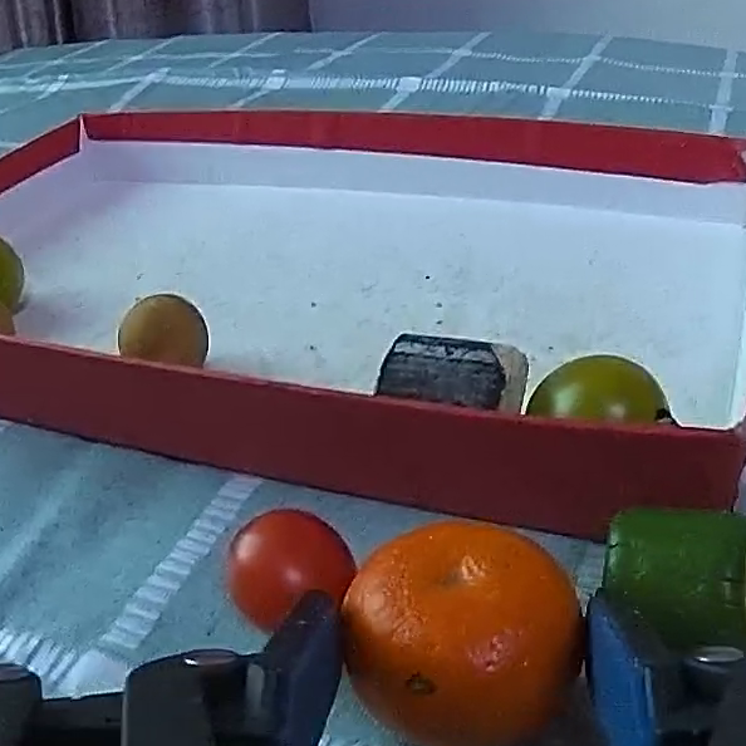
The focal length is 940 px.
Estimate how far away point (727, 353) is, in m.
0.273
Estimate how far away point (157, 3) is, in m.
1.173
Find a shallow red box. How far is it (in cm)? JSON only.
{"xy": [271, 417], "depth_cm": 21.5}
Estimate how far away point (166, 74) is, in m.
0.583
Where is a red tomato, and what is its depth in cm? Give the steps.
Pixel: (288, 563)
Edge pixels: (227, 588), (345, 541)
Size in pixels = √((345 - 227)² + (588 - 541)²) = 127 px
Actual size ≈ 2.6 cm
Distance = focal length · actual size / size in pixels = 940 · 2.6 / 127 = 19.2 cm
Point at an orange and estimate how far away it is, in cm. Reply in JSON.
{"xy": [461, 634], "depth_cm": 13.1}
